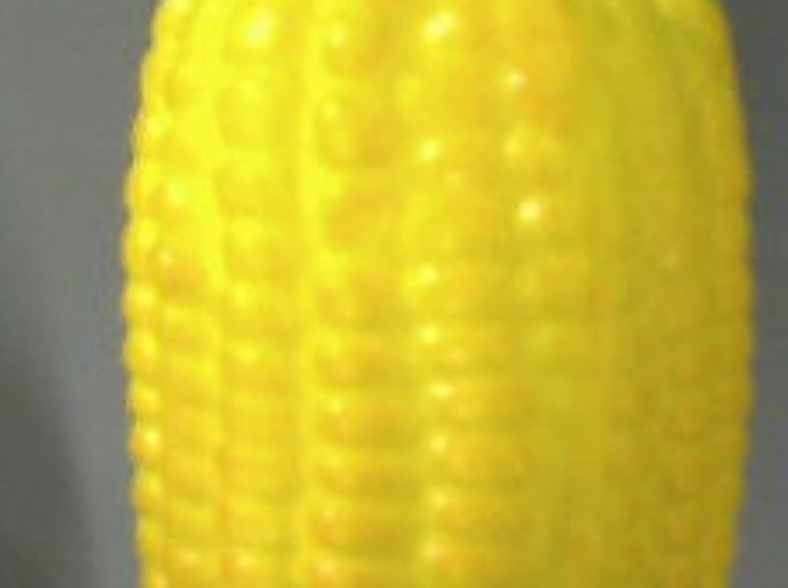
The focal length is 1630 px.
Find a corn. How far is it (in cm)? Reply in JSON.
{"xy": [443, 173], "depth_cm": 11.1}
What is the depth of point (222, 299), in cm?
11.7
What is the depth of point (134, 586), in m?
0.37
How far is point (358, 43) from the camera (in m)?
0.11
